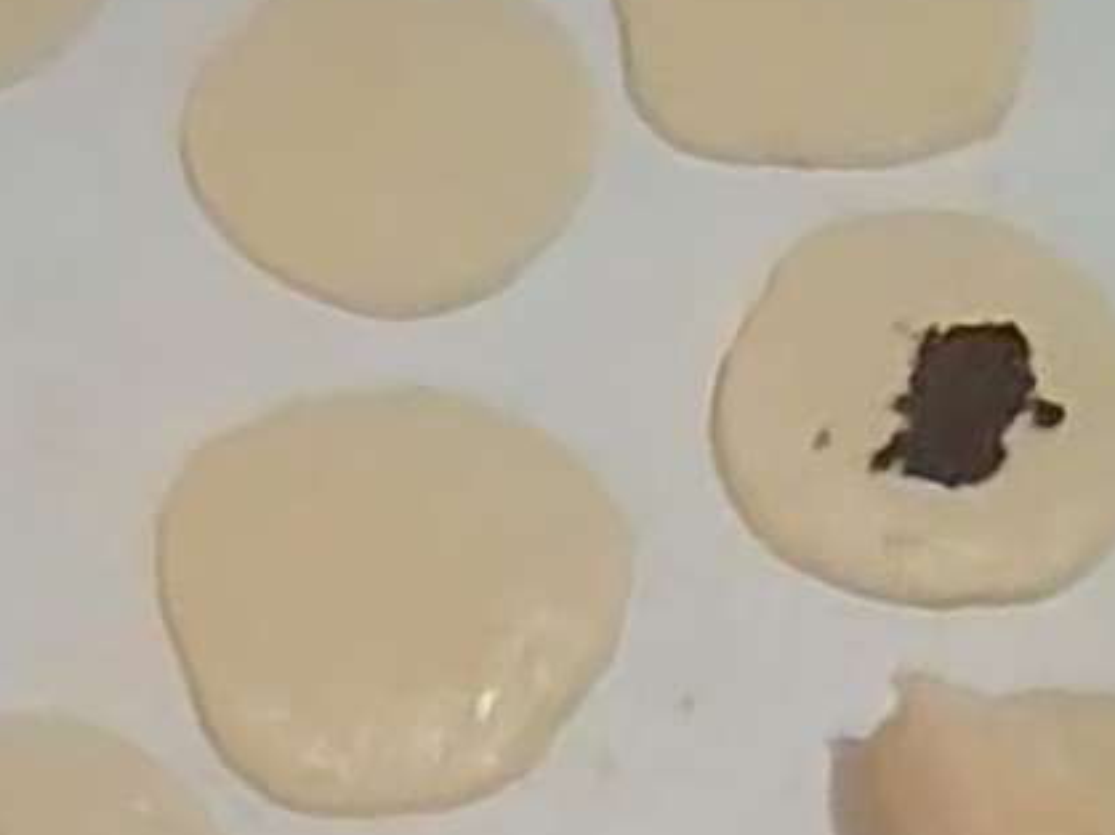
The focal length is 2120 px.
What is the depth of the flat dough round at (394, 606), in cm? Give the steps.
Edge pixels: (157, 603), (627, 603)
Actual size ≈ 13.4 cm
Size in pixels = 627 − 157 = 470 px
Distance = focal length × actual size / size in pixels = 2120 × 13.4 / 470 = 60.4 cm
